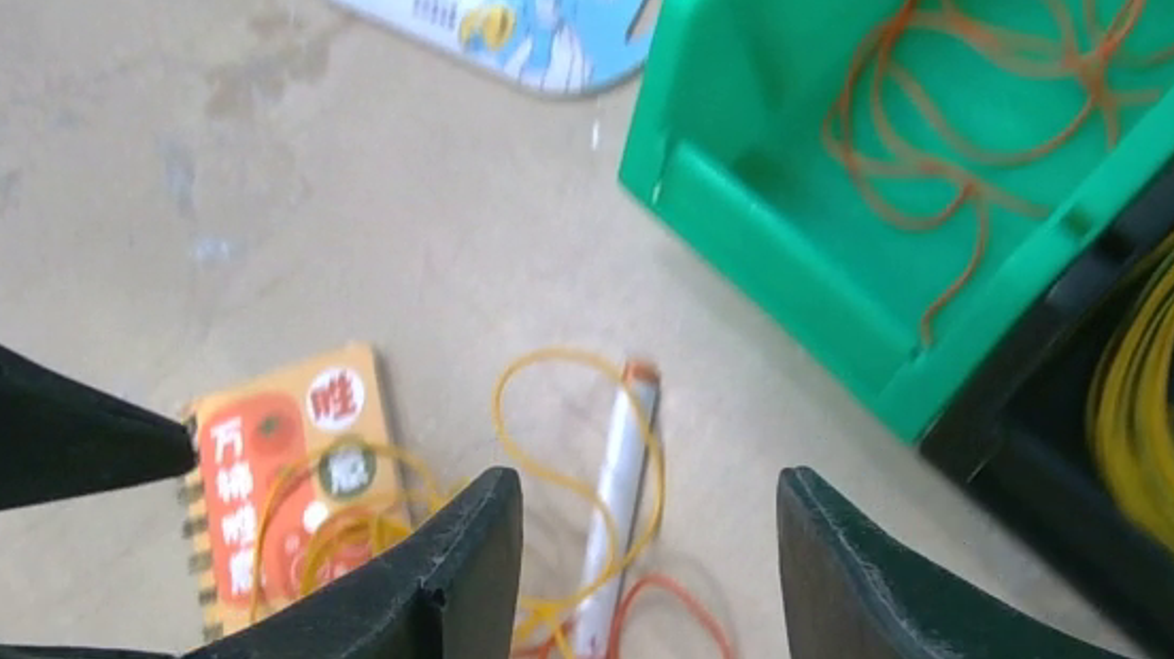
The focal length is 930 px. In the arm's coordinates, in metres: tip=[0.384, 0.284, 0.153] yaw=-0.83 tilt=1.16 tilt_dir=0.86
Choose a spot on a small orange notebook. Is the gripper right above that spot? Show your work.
Small orange notebook: at (286, 421)
Where the gripper would land: (775, 549)
Gap right in the picture ≈ -0.168 m
Gap up in the picture ≈ 0.047 m
Picture right, in the arm's axes = (cos(yaw), sin(yaw)) = (cos(-0.83), sin(-0.83)) = (0.675, -0.738)
Picture up, in the arm's axes = (-sin(yaw), cos(yaw)) = (0.738, 0.675)
Move = gap right × picture right + gap up × picture up = -0.168 × (0.675, -0.738) + 0.047 × (0.738, 0.675) = (-0.079, 0.156) m
Target = tip + move = (0.384, 0.284) + (-0.079, 0.156) = (0.305, 0.440) m
Length of the move = √((-0.079)² + 0.156²) = 0.175 m
Lined up (within 0.02 m)? 0.175 ≥ 0.02, so no
